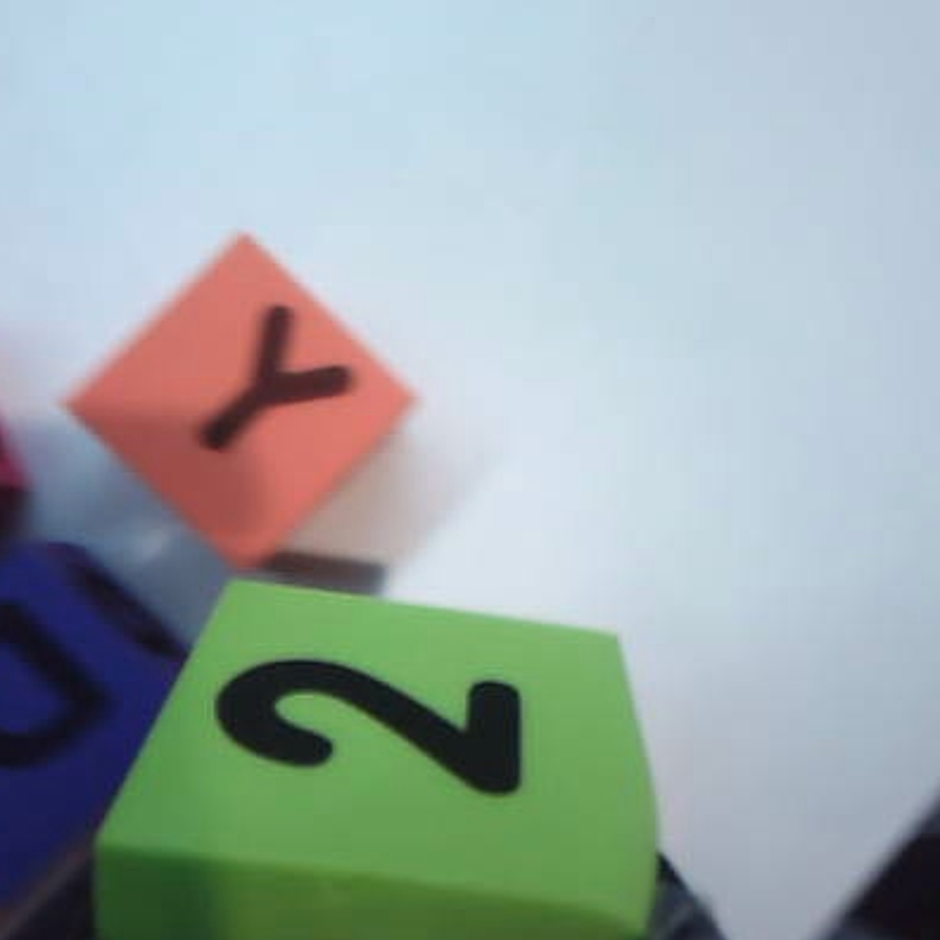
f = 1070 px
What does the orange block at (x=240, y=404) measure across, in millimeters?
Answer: I'd put it at 49 mm.
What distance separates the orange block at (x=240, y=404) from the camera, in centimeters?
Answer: I'd estimate 21.5 cm.
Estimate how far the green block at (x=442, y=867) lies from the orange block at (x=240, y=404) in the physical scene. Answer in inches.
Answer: Best guess: 5.5 in.
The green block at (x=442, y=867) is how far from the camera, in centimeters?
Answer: About 9.0 cm.
